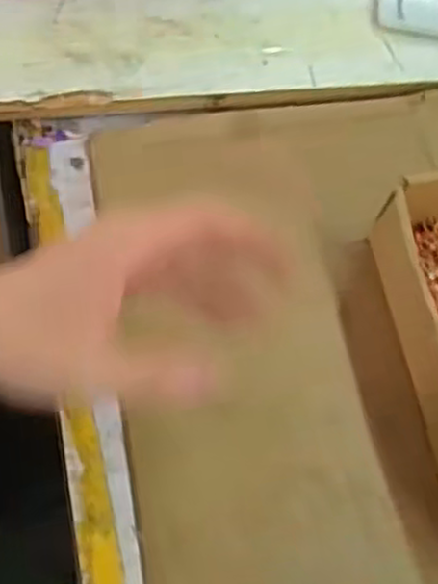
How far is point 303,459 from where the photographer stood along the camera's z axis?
44.2 centimetres

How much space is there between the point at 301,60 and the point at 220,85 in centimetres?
6.5

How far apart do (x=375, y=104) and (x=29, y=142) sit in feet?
0.80

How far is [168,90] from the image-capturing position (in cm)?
51.2

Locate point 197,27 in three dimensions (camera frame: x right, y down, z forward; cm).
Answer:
(-1.5, -19.2, 54.0)

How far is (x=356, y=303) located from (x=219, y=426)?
0.395 ft

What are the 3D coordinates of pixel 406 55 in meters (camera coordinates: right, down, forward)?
(0.135, -0.173, 0.554)

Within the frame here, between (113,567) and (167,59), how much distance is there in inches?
12.80

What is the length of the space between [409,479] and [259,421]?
90 millimetres

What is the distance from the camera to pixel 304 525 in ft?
1.41

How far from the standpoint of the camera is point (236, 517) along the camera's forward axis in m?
0.43

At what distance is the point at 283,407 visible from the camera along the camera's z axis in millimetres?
449

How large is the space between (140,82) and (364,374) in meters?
0.24

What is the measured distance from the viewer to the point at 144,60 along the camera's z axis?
1.709 feet

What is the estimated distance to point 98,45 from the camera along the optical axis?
20.56 inches

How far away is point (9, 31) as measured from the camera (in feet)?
1.69

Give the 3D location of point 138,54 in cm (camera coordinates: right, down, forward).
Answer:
(-5.7, -16.7, 52.2)

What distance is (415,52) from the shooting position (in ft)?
1.82
